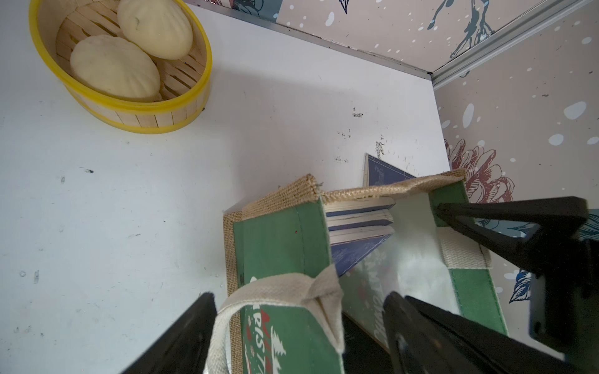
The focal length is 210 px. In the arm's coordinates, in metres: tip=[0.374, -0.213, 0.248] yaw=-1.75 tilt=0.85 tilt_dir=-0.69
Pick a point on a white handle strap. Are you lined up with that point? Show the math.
White handle strap: at (285, 290)
Going straight down, the gripper lands at: (273, 289)
Gap right in the image ≈ 0.005 m
Gap up in the image ≈ 0.000 m
Image right, in the arm's axes = (cos(yaw), sin(yaw)) = (cos(-1.75), sin(-1.75)) = (-0.178, -0.984)
Image up, in the arm's axes = (-sin(yaw), cos(yaw)) = (0.984, -0.178)
Move = gap right * image right + gap up * image up = 0.005 * (-0.178, -0.984) + 0.000 * (0.984, -0.178) = (-0.001, -0.005) m
New position = tip + move = (0.374, -0.213) + (-0.001, -0.005) = (0.373, -0.218) m
Distance to move = sqrt((-0.001)^2 + (-0.005)^2) = 0.005 m
Lined up (within 0.02 m)? 0.005 < 0.02, so yes
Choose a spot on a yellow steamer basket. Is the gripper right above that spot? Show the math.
Yellow steamer basket: at (63, 21)
Going straight down, the gripper lands at: (273, 289)
Gap right in the image ≈ -0.191 m
Gap up in the image ≈ 0.250 m
Image right, in the arm's axes = (cos(yaw), sin(yaw)) = (cos(-1.75), sin(-1.75)) = (-0.178, -0.984)
Image up, in the arm's axes = (-sin(yaw), cos(yaw)) = (0.984, -0.178)
Move = gap right * image right + gap up * image up = -0.191 * (-0.178, -0.984) + 0.250 * (0.984, -0.178) = (0.280, 0.143) m
New position = tip + move = (0.374, -0.213) + (0.280, 0.143) = (0.654, -0.070) m
Distance to move = sqrt(0.280^2 + 0.143^2) = 0.314 m
Lined up (within 0.02 m)? 0.314 >= 0.02, so no
